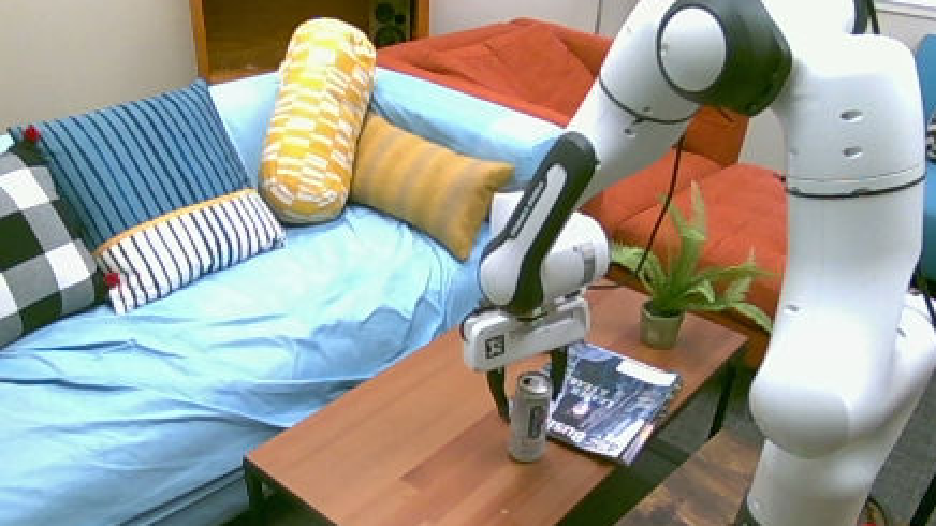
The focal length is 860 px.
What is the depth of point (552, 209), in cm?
94.5
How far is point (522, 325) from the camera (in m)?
1.209
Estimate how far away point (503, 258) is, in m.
1.020
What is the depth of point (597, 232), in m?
1.072
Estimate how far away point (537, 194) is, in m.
0.955
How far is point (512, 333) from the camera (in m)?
1.207
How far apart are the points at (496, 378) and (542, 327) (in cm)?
9.8
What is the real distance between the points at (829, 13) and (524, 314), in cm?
45.5
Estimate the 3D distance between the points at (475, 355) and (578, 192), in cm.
33.3
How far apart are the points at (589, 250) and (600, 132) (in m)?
0.194
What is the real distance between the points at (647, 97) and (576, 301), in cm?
41.0
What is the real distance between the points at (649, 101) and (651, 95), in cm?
0.7
